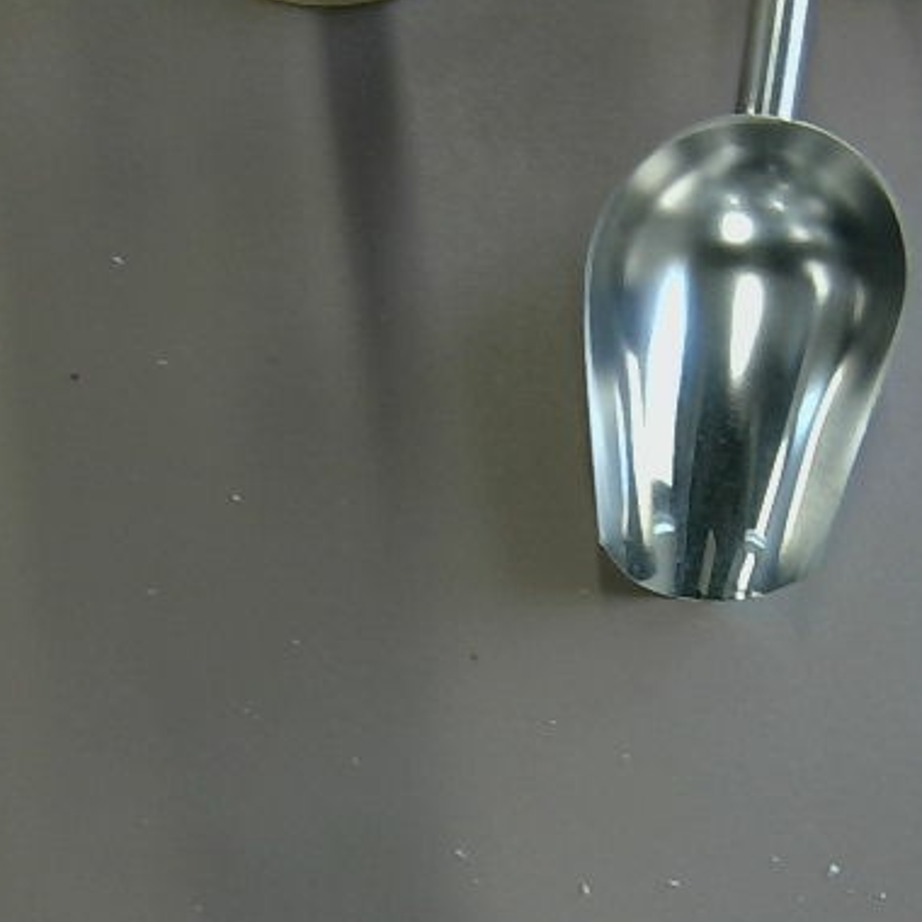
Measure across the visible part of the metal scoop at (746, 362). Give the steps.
Real size ≈ 16.5 cm
Opposite edges: (746, 59), (746, 598)
Apparent size = 598 - 59 = 539 px
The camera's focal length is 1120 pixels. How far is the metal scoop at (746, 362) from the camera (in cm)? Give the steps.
Depth = focal length * real size / apparent size = 1120 * 16.5 / 539 = 34.3 cm
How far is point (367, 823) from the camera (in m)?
0.373
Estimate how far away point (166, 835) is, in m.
0.376
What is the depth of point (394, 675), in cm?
37.6
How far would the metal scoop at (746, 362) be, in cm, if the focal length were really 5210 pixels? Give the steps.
Depth = focal length * real size / apparent size = 5210 * 16.5 / 539 = 159.5 cm
